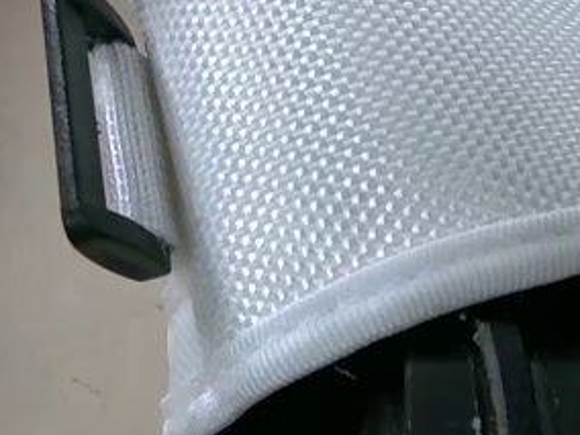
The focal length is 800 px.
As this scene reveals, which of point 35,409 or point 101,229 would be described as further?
point 35,409

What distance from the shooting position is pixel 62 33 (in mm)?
104

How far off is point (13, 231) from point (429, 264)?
9.9 centimetres

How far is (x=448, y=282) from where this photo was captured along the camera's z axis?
82mm

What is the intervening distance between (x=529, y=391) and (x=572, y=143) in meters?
0.037

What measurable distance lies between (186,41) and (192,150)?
0.047ft

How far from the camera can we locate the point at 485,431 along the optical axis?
0.216ft

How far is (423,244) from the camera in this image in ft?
0.276

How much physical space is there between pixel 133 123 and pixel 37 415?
2.20 inches

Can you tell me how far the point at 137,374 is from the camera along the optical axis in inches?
5.22

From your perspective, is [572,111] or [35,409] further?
[35,409]

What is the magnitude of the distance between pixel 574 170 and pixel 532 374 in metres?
0.030

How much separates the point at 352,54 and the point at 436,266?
0.098ft

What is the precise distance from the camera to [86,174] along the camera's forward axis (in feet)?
0.304

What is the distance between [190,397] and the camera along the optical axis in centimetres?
9.8

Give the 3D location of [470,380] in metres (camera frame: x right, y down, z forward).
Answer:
(0.017, 0.015, 0.073)

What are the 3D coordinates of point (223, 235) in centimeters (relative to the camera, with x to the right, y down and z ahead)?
(-0.7, 0.2, 9.6)

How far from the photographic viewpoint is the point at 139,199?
9.4cm

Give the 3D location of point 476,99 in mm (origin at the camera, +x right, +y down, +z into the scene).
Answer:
(22, -14, 95)

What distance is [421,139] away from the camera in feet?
0.300
